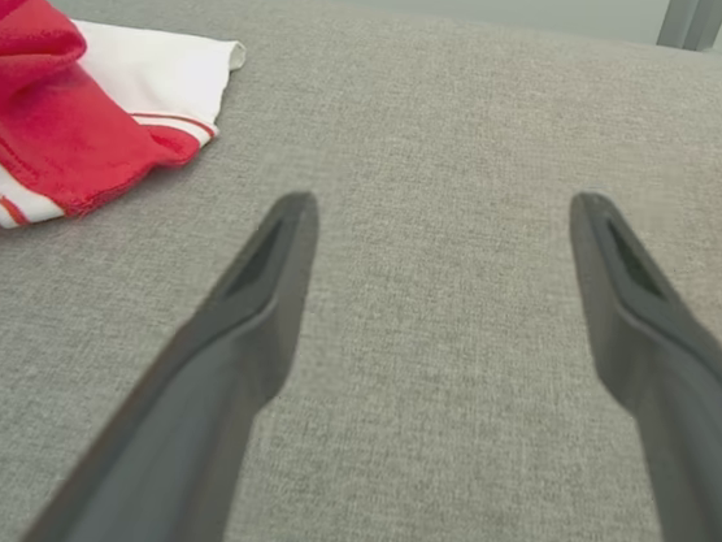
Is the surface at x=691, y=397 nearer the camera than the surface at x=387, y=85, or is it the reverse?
The surface at x=691, y=397.

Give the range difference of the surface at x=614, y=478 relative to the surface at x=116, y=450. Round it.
11 cm.

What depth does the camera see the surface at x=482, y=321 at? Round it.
21 cm.

